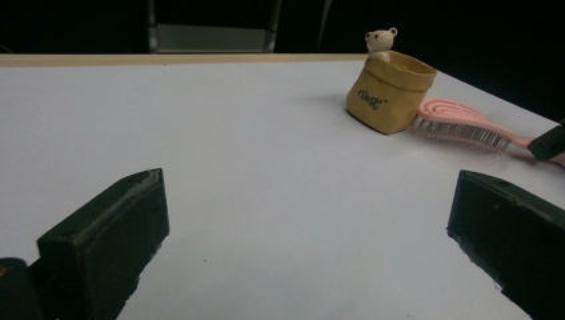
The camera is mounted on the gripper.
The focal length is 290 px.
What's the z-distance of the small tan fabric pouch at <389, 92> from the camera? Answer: Approximately 314 millimeters
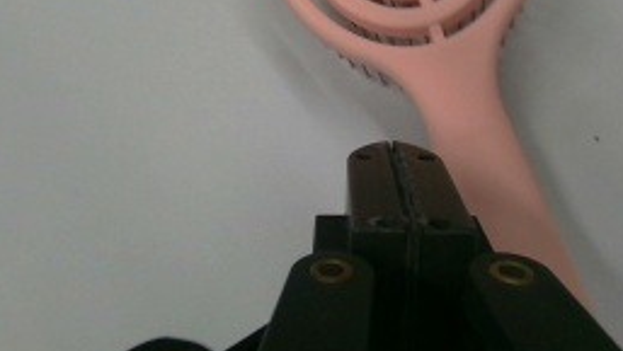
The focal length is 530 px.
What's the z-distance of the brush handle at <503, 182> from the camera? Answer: Approximately 113 millimeters
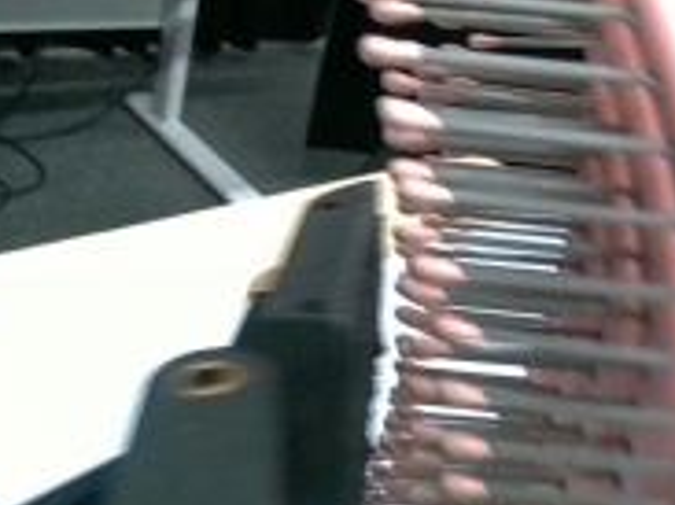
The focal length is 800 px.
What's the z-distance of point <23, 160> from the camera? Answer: Approximately 1601 millimeters
